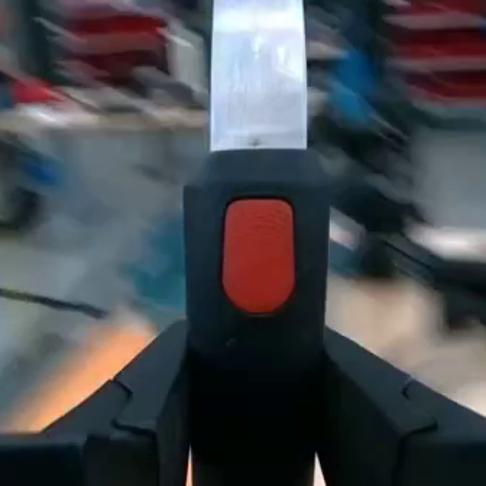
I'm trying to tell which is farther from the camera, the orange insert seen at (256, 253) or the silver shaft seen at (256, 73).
The silver shaft is further.
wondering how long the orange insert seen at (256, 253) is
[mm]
About 21 mm.
